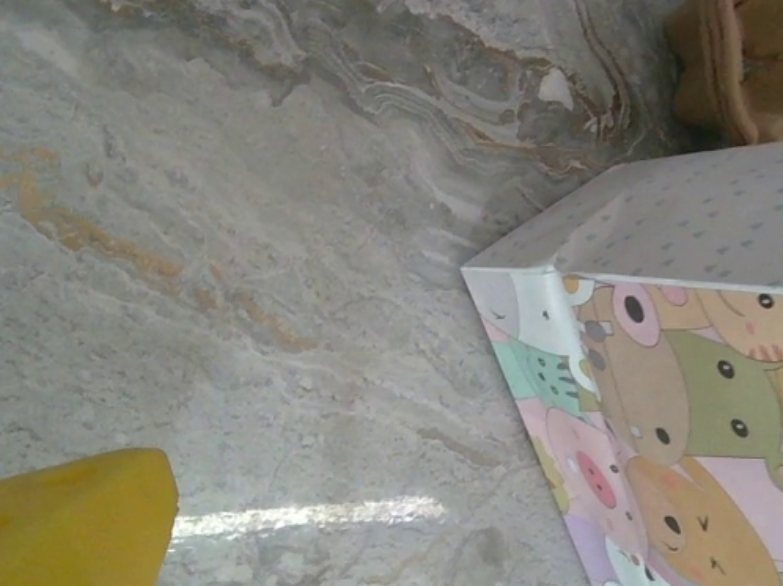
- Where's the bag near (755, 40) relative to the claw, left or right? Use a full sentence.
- The bag near (755, 40) lies to the gripper's right.
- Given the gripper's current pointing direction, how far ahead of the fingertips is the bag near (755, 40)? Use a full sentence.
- In the gripper's forward direction, the gap from the tips to the bag near (755, 40) measures 30.3 cm.
